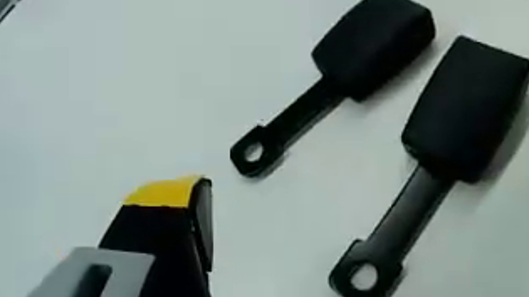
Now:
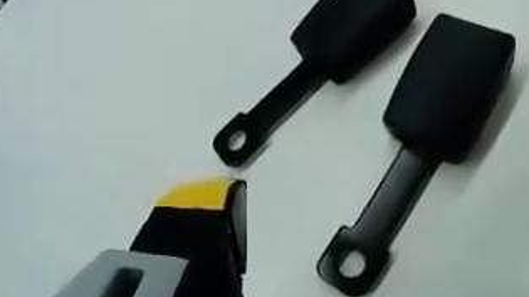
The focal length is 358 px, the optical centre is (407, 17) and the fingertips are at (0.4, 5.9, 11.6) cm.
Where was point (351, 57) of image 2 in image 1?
[371, 76]
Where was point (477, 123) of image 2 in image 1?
[493, 144]
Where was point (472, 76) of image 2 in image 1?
[489, 98]
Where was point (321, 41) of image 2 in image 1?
[341, 58]
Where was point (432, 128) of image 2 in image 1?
[448, 147]
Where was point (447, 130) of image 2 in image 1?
[463, 150]
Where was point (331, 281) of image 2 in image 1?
[343, 292]
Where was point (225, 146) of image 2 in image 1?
[242, 157]
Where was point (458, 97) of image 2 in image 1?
[475, 119]
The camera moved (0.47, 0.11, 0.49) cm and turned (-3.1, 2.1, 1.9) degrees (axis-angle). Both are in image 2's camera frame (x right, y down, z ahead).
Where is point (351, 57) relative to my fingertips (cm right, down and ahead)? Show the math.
In image 1: (371, 76)
Lens distortion: small
Corrected for the turn = (371, 76) rotated by (3.1, -2.1, -1.9) degrees = (360, 58)
Shift in x = 360 − 351 = 9 px, too small to triangulate
Estimated depth ≈ 21.8 cm
Right of the camera = (x − centre x) × depth / focal length = (351 − 407) × 21.8 / 358 = -3.4 cm
Down from the camera = (y − centre y) × depth / focal length = (57 − 17) × 21.8 / 358 = 2.4 cm
From the fingertips = (right, down, depth) − fingertips = (-3.4, 2.4, 21.8) − (0.4, 5.9, 11.6) = (-3.8, -3.5, 10.2) cm
If I closed now, would that point be between the fingertips? no
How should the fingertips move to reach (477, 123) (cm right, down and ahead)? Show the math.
In image 1: (493, 144)
Lens distortion: small
Corrected for the turn = (493, 144) rotated by (3.1, -2.1, -1.9) degrees = (482, 119)
Shift in x = 482 − 477 = 5 px, too small to triangulate
Estimated depth ≈ 17.7 cm
Right of the camera ≈ 3.6 cm
Down from the camera ≈ 5.5 cm
From the fingertips = (right, down, depth) − fingertips = (3.6, 5.5, 17.7) − (0.4, 5.9, 11.6) = (3.2, -0.4, 6.1) cm
If I closed now, would that point be between the fingertips? no
